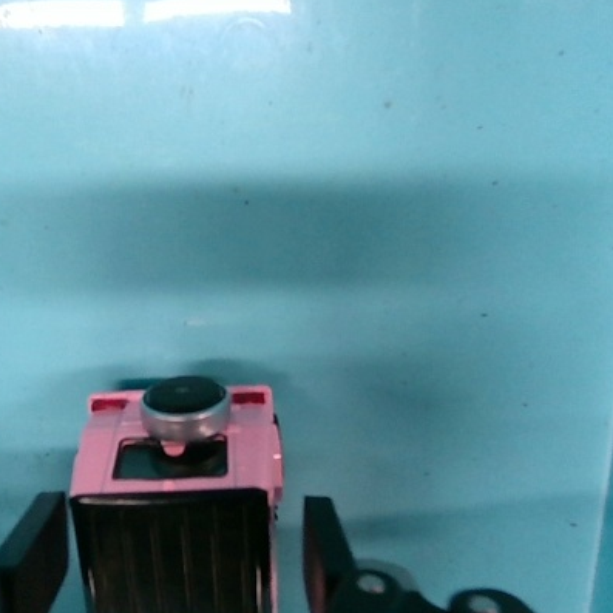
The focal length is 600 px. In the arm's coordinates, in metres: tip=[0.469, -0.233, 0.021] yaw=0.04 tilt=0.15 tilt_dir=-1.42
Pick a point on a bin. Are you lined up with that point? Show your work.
Bin: pixel (386, 181)
Where the gripper would land: (188, 525)
Gap right in the image ≈ 0.056 m
Gap up in the image ≈ 0.091 m
Image right, in the arm's axes = (cos(yaw), sin(yaw)) = (cos(0.04), sin(0.04)) = (0.999, 0.040)
Image up, in the arm's axes = (-sin(yaw), cos(yaw)) = (-0.040, 0.999)
Move = gap right × image right + gap up × image up = 0.056 × (0.999, 0.040) + 0.091 × (-0.040, 0.999) = (0.052, 0.093) m
Target = tip + move = (0.469, -0.233) + (0.052, 0.093) = (0.521, -0.140) m
Length of the move = √(0.052² + 0.093²) = 0.107 m
Lined up (within 0.02 m)? 0.107 ≥ 0.02, so no
